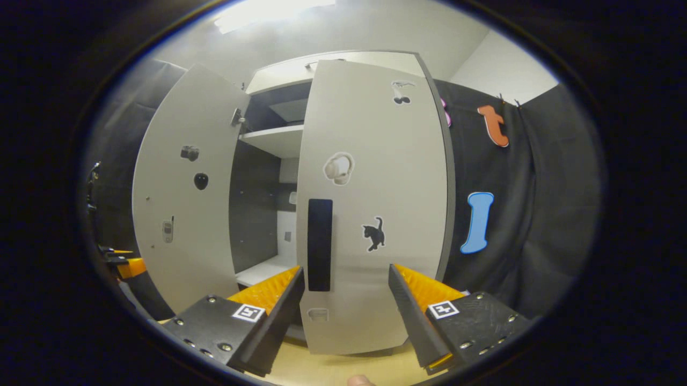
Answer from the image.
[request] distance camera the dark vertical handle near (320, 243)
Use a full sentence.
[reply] From the viewpoint of this photo, the dark vertical handle near (320, 243) is 234 millimeters away.
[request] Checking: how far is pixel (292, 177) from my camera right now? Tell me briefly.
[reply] Judging by eye, pixel (292, 177) is 609 millimeters from the camera.
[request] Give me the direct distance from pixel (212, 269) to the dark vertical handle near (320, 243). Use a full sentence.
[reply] The straight-line distance between pixel (212, 269) and the dark vertical handle near (320, 243) is 310 millimeters.
